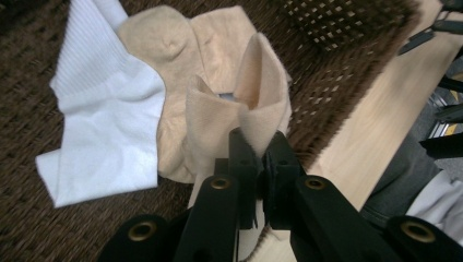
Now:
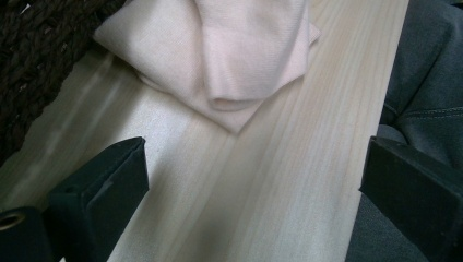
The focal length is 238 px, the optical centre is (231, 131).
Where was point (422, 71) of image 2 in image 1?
[382, 184]
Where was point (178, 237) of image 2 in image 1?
out of view
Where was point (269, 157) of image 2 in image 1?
[283, 251]
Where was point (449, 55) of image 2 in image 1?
[400, 182]
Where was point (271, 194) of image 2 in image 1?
out of view
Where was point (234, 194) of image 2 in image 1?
out of view
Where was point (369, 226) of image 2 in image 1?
out of view
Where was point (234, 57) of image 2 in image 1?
hidden
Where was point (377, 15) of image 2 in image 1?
[362, 180]
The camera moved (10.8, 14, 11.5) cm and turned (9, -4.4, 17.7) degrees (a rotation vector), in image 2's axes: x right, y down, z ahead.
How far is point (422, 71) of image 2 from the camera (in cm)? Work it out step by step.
Same point in image 1: (382, 184)
Lens distortion: small
Corrected for the turn = (382, 184) rotated by (-9, 4.4, -17.7) degrees = (431, 172)
Shift in y = 172 - 71 = 101 px
Pixels from centre = 172 - 131 = 41 px
Depth = (focal length * move down - pixels from centre * move ahead) / shift = (238 * 14 - 41 * 11.5) / 101 = (3332 - 471.5) / 101 = 2860.5 / 101 = 28.3 cm
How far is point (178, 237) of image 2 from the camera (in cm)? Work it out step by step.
Same point in image 1: out of view, so can't triangulate
Estimated depth ~ 11.4 cm
